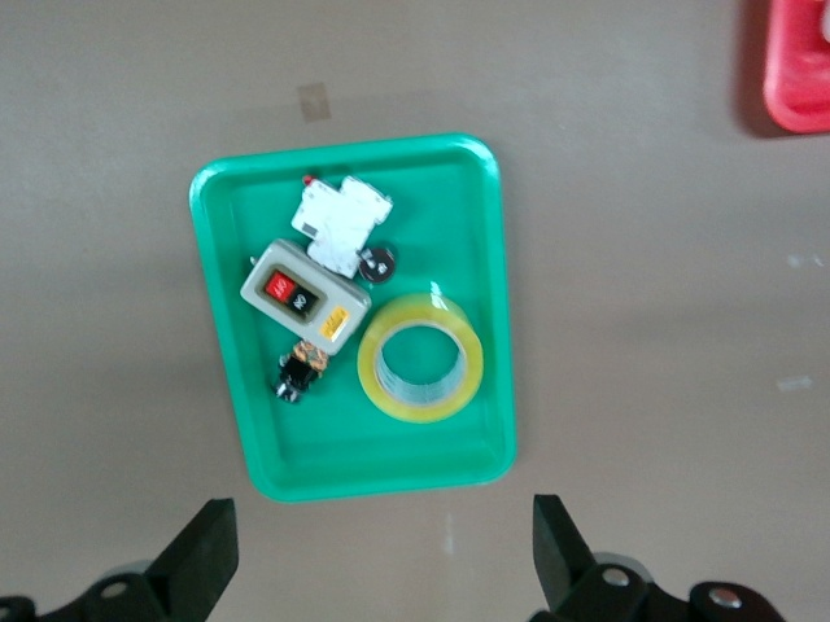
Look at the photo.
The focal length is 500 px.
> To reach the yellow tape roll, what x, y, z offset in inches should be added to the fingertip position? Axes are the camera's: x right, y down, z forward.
(0.8, 0.6, 11.7)
